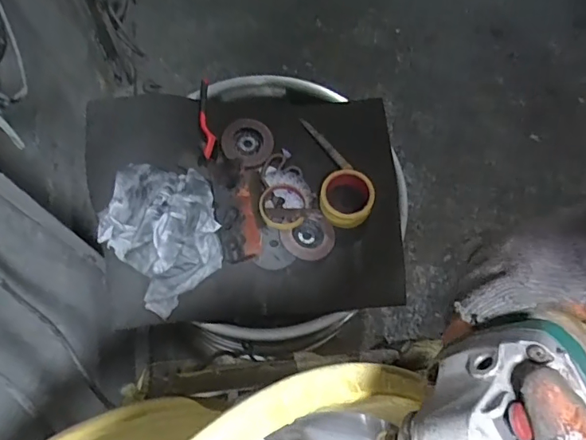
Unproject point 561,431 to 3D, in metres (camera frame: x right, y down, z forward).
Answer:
(0.110, 0.087, 0.199)

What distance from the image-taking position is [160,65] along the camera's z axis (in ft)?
4.412

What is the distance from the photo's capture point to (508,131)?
1330 mm

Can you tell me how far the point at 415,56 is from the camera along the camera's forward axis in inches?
54.45

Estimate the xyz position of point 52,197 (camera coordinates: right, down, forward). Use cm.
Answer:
(-44.6, -4.2, 89.6)

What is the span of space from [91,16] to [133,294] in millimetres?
708

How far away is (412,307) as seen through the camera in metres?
1.186

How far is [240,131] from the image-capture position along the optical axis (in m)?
0.874

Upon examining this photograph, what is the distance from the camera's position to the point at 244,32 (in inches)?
54.91

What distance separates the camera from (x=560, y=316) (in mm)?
273

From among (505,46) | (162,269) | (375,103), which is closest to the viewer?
(162,269)

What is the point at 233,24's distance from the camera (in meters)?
1.401

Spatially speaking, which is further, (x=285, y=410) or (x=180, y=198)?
(x=180, y=198)

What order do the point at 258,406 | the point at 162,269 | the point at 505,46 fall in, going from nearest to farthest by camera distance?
the point at 258,406
the point at 162,269
the point at 505,46

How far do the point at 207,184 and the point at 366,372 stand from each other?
0.545 metres

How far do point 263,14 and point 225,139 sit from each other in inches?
27.78

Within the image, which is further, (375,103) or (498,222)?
(498,222)

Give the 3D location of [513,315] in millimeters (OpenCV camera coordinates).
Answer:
(123, 53, 271)

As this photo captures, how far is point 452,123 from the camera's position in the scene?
1321 millimetres

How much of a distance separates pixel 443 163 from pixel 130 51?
0.903 metres

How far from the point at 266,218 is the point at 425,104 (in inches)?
29.20

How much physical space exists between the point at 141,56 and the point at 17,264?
0.881 m

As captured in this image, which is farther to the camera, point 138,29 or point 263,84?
point 138,29
